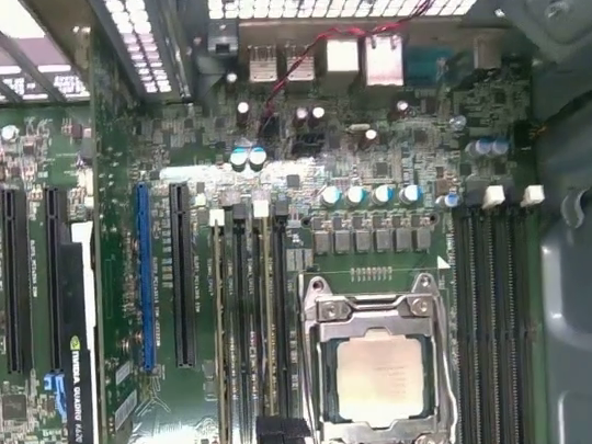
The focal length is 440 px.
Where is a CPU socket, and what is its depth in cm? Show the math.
Location: (379, 400)
Edges: (300, 376), (449, 372)
Size in pixels = sqrt((449 - 300)**2 + (376 - 372)**2) = 149 px
Physical size ~ 7.6 cm
Distance = focal length * physical size / size in pixels = 440 * 7.6 / 149 = 22.4 cm
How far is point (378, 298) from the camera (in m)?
0.219
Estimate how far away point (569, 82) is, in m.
0.199
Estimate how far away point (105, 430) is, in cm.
14.9
